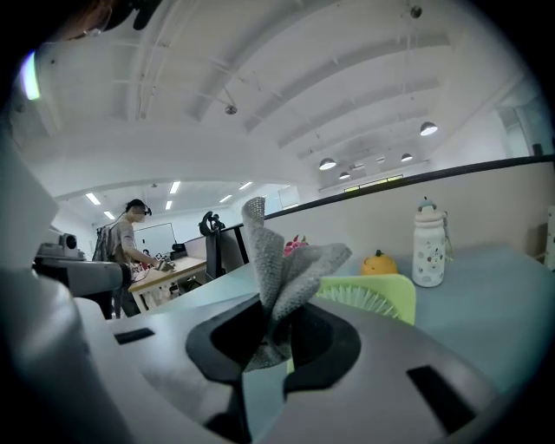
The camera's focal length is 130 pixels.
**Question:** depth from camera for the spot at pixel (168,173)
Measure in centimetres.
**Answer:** 177.3 centimetres

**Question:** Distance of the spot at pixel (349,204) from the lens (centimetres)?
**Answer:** 42.9 centimetres

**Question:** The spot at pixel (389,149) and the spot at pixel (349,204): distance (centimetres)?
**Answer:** 611.6 centimetres

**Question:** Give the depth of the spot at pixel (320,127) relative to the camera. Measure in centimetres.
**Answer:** 330.1 centimetres

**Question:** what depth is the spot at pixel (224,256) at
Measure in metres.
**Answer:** 1.016 metres

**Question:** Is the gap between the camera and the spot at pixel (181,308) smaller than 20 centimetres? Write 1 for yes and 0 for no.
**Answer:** 0

